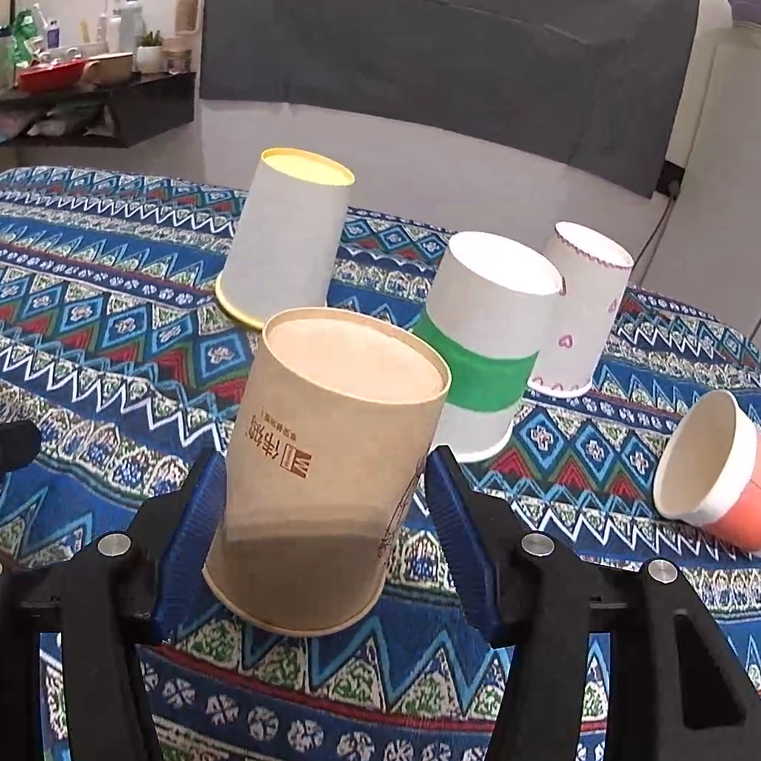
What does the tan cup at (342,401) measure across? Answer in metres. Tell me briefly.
roughly 0.049 metres

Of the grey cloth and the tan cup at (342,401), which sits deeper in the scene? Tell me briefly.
The grey cloth is more distant.

